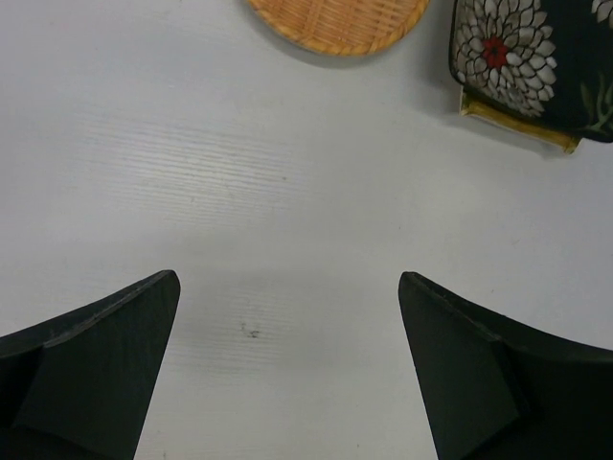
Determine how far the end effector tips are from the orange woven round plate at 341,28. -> 23.7 cm
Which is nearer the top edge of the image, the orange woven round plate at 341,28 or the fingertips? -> the orange woven round plate at 341,28
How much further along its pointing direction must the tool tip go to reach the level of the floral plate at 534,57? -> 23.8 cm
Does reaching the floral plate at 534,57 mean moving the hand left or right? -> right
